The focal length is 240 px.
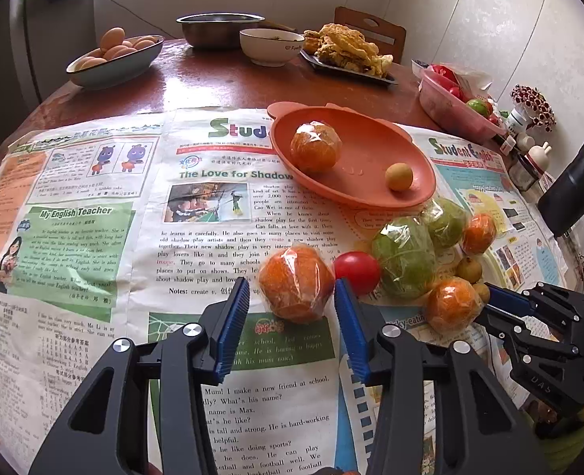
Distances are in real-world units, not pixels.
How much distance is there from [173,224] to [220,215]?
3.3 centimetres

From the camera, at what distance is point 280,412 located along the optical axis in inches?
4.10

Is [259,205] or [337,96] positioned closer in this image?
[259,205]

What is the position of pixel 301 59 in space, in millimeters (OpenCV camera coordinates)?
(21, -357, 399)

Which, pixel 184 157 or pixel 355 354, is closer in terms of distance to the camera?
pixel 355 354

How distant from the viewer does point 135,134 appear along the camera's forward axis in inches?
7.48

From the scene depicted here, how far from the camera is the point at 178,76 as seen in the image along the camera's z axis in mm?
282

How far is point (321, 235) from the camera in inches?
6.68

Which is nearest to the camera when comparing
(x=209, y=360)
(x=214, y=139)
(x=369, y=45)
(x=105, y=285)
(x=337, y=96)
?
(x=209, y=360)

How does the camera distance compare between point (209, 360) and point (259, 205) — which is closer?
point (209, 360)

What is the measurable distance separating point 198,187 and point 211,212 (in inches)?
1.00

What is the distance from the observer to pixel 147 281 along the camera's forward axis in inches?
4.94

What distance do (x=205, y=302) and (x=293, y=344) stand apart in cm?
5.4

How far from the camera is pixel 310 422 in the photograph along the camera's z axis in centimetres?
10.3

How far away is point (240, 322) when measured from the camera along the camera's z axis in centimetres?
9.9

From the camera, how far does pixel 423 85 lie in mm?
343

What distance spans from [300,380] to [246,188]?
0.136 metres

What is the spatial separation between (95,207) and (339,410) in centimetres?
21.5

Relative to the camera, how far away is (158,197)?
15.9 centimetres

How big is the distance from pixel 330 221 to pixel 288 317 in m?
0.088

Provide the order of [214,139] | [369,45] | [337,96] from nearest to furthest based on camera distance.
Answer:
[214,139]
[337,96]
[369,45]

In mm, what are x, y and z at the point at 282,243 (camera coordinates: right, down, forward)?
(-6, 4, 159)

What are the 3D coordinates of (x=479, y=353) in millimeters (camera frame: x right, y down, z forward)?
(151, 96, 137)
